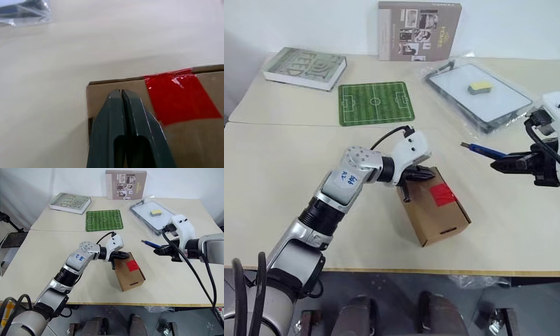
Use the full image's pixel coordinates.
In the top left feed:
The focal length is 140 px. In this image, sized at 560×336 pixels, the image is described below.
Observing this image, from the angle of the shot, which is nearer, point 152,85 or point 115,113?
point 115,113

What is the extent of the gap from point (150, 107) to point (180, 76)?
34 millimetres

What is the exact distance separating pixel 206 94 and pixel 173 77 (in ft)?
0.086

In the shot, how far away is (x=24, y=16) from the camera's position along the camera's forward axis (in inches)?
9.89

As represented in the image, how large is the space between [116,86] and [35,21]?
0.748ft

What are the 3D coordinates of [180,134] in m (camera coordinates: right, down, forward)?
(0.043, 0.032, 0.087)

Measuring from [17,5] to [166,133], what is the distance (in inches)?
13.19

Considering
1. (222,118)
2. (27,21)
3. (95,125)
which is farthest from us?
(27,21)

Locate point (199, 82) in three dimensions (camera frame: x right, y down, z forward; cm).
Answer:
(6.7, -0.2, 10.5)

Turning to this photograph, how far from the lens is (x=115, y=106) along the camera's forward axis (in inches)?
2.70

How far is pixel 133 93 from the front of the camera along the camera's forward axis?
0.089 m

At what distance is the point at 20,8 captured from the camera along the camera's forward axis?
261mm

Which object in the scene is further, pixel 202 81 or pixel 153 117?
pixel 202 81

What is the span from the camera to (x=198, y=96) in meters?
0.100

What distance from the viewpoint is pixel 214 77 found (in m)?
0.106

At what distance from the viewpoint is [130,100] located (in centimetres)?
7.9

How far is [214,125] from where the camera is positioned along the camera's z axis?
3.43 inches
